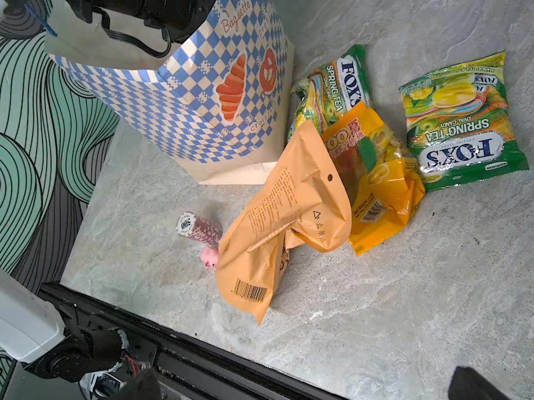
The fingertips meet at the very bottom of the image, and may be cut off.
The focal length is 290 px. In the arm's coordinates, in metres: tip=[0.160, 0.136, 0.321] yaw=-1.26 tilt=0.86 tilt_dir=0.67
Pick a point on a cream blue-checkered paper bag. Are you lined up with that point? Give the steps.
Cream blue-checkered paper bag: at (220, 137)
Where the gripper would land if it went straight down: (395, 337)
Error right in the picture ~ -0.192 m
Error up in the picture ~ 0.239 m
Picture right, in the arm's axes = (cos(yaw), sin(yaw)) = (cos(-1.26), sin(-1.26)) = (0.306, -0.952)
Picture up, in the arm's axes = (-sin(yaw), cos(yaw)) = (0.952, 0.306)
Move = error right * picture right + error up * picture up = -0.192 * (0.306, -0.952) + 0.239 * (0.952, 0.306) = (0.169, 0.256) m
Goal = tip + move = (0.160, 0.136) + (0.169, 0.256) = (0.329, 0.392) m
Distance to move = sqrt(0.169**2 + 0.256**2) = 0.307 m
Lined up (within 0.02 m)? 0.307 >= 0.02, so no
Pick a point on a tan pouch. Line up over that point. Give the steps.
Tan pouch: at (299, 210)
Where the gripper would land if it went straight down: (395, 337)
Error right in the picture ~ -0.088 m
Error up in the picture ~ 0.137 m
Picture right, in the arm's axes = (cos(yaw), sin(yaw)) = (cos(-1.26), sin(-1.26)) = (0.306, -0.952)
Picture up, in the arm's axes = (-sin(yaw), cos(yaw)) = (0.952, 0.306)
Move = error right * picture right + error up * picture up = -0.088 * (0.306, -0.952) + 0.137 * (0.952, 0.306) = (0.103, 0.126) m
Goal = tip + move = (0.160, 0.136) + (0.103, 0.126) = (0.263, 0.262) m
Distance to move = sqrt(0.103**2 + 0.126**2) = 0.163 m
Lined up to begin with (within 0.02 m)? 0.163 >= 0.02, so no
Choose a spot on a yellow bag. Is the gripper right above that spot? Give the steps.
Yellow bag: at (375, 162)
Where the gripper would land if it went straight down: (395, 337)
Error right in the picture ~ 0.001 m
Error up in the picture ~ 0.197 m
Picture right, in the arm's axes = (cos(yaw), sin(yaw)) = (cos(-1.26), sin(-1.26)) = (0.306, -0.952)
Picture up, in the arm's axes = (-sin(yaw), cos(yaw)) = (0.952, 0.306)
Move = error right * picture right + error up * picture up = 0.001 * (0.306, -0.952) + 0.197 * (0.952, 0.306) = (0.188, 0.059) m
Goal = tip + move = (0.160, 0.136) + (0.188, 0.059) = (0.348, 0.195) m
Distance to move = sqrt(0.188**2 + 0.059**2) = 0.197 m
Lined up (within 0.02 m)? 0.197 >= 0.02, so no
